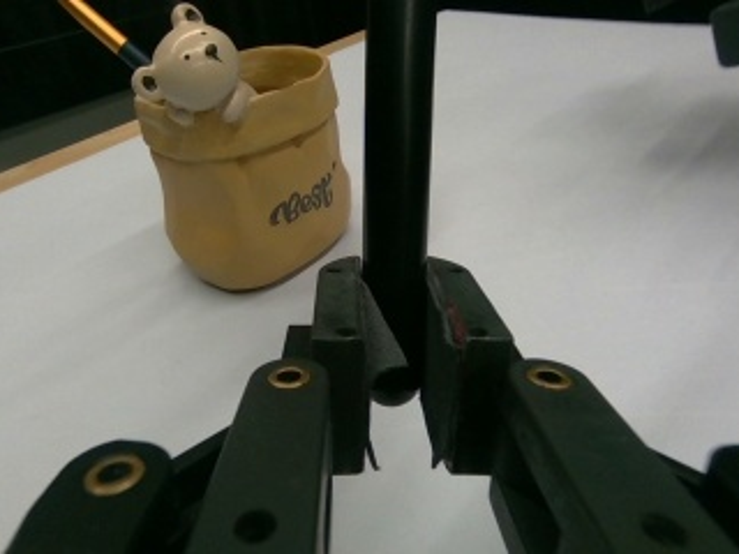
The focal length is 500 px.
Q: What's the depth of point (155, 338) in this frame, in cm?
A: 19.3cm
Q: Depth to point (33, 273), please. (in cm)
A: 23.6cm
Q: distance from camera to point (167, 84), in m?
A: 0.150m
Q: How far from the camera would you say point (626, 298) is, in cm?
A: 19.1cm
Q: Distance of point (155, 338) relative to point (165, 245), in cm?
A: 6.9cm
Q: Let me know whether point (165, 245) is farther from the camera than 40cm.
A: no
